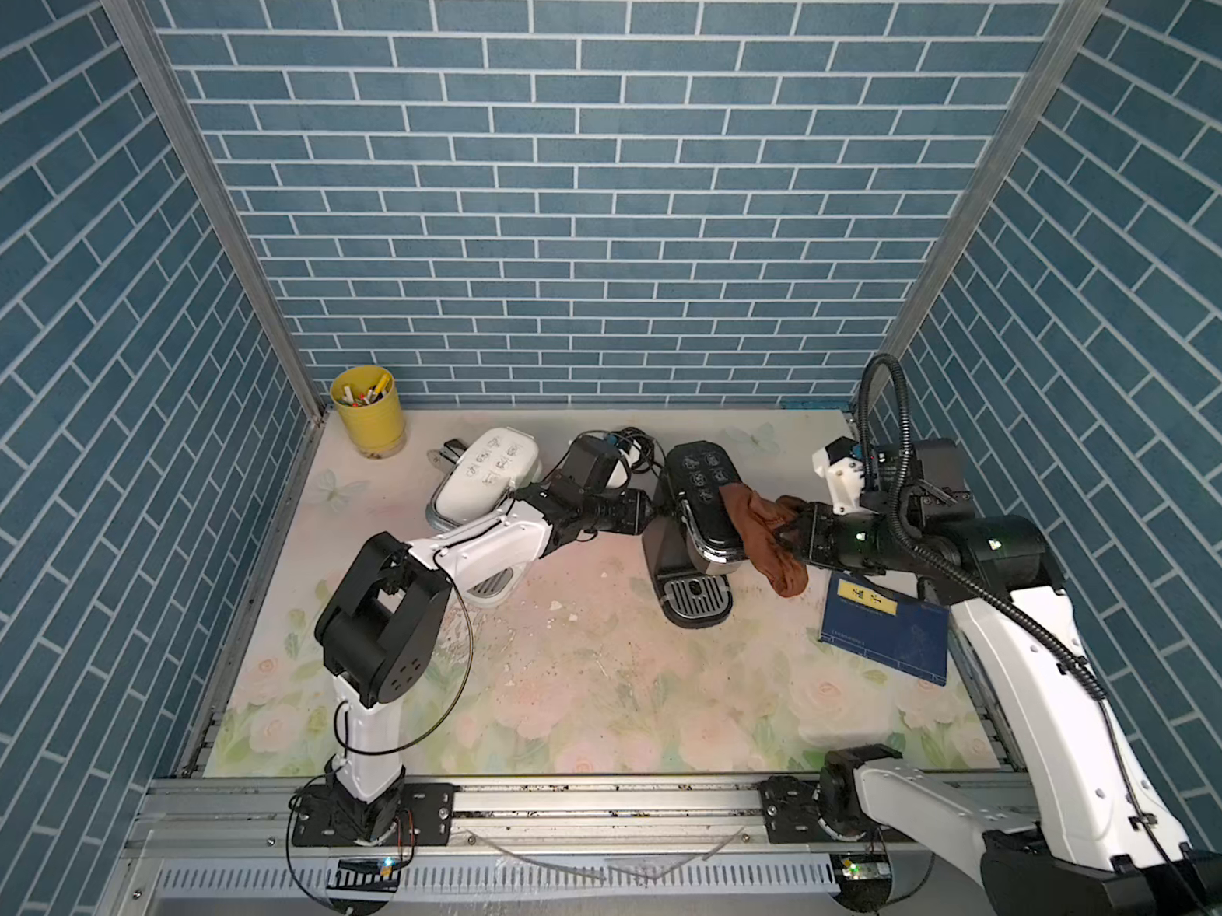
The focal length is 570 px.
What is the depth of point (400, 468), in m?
1.137
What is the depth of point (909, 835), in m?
0.580
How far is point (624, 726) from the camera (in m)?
0.830
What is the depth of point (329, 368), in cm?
118.2
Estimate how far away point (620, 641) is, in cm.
91.2
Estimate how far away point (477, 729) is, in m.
0.823
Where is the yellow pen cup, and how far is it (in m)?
(368, 402), 1.039 m
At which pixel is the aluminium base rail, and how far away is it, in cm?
(649, 840), 74.5 cm
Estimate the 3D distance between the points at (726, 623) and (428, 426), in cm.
70.3
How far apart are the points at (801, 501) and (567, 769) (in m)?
0.486
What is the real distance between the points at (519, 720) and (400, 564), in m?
0.417
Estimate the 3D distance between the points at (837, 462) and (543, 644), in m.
0.523
